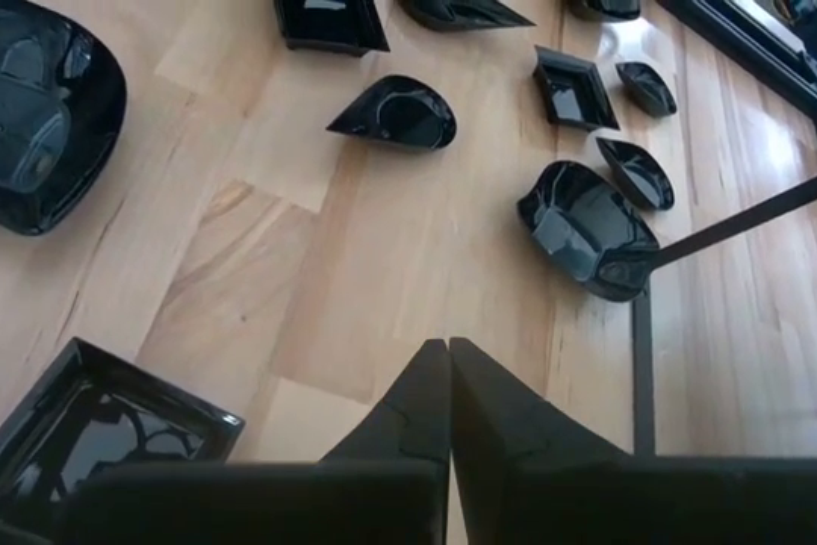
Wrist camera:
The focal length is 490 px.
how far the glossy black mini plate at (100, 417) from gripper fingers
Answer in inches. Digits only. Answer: 5
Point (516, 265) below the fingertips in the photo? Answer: no
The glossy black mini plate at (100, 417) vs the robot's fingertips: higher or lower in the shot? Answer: lower
